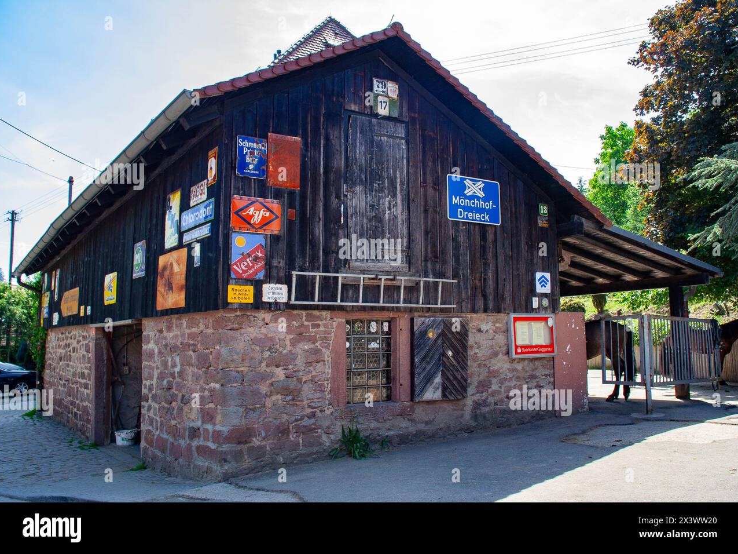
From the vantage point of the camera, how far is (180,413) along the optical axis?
818 centimetres

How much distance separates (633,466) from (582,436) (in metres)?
2.05

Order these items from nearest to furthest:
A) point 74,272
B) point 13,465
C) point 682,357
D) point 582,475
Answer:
point 582,475, point 13,465, point 682,357, point 74,272

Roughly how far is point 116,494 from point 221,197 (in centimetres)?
413

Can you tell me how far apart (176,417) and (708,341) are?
37.3ft

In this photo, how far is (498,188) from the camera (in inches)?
413

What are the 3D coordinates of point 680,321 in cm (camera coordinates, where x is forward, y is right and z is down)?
(1184, 658, 93)

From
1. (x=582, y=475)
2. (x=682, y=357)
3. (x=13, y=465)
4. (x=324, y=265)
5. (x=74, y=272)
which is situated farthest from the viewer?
(x=74, y=272)

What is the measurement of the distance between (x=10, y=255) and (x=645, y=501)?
42.0 m

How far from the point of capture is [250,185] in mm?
7768

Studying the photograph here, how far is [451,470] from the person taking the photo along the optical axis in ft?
23.8

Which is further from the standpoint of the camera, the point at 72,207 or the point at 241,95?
the point at 72,207

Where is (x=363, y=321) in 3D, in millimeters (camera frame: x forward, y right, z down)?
(8836, -90, 695)

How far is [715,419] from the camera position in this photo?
393 inches

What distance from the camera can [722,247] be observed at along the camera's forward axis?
15.1m

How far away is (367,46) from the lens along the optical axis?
352 inches

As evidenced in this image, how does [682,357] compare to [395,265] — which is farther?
[682,357]

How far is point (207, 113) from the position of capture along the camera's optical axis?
7.82m

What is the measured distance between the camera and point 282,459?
7635 millimetres

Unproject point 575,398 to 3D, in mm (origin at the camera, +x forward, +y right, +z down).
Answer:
(11158, 4091, 2418)

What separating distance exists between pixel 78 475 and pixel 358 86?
778 cm

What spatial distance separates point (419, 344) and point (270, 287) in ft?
8.78
